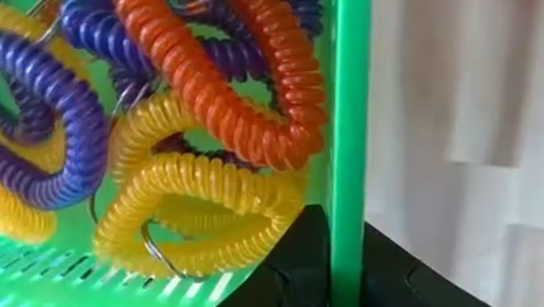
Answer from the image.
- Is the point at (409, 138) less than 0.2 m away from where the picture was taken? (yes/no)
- no
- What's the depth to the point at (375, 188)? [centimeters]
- 34.2 cm.
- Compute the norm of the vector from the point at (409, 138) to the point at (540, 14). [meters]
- They're about 0.115 m apart.
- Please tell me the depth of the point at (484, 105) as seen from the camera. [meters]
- Looks like 0.297 m.
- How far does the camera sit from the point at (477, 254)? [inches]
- 12.4 in from the camera.
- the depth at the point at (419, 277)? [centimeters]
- Its depth is about 6.9 cm.
